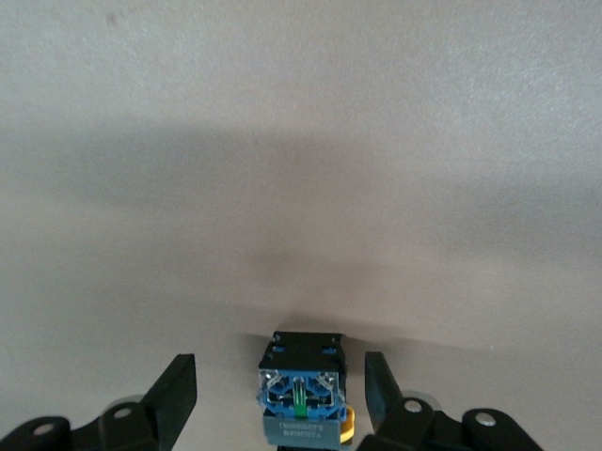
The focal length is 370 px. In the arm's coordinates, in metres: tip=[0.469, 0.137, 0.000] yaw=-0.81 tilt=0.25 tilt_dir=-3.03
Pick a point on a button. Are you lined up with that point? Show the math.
Button: at (301, 395)
Going straight down, the gripper lands at: (281, 367)
Error right in the image: about 0.012 m
Error up in the image: about 0.001 m
Image right, in the arm's axes = (cos(yaw), sin(yaw)) = (cos(-0.81), sin(-0.81)) = (0.689, -0.724)
Image up, in the arm's axes = (-sin(yaw), cos(yaw)) = (0.724, 0.689)
Move = error right * image right + error up * image up = 0.012 * (0.689, -0.724) + 0.001 * (0.724, 0.689) = (0.009, -0.008) m
Goal = tip + move = (0.469, 0.137) + (0.009, -0.008) = (0.478, 0.129) m
Length of the move = sqrt(0.009^2 + (-0.008)^2) = 0.012 m
Lined up (within 0.02 m)? 0.012 < 0.02, so yes
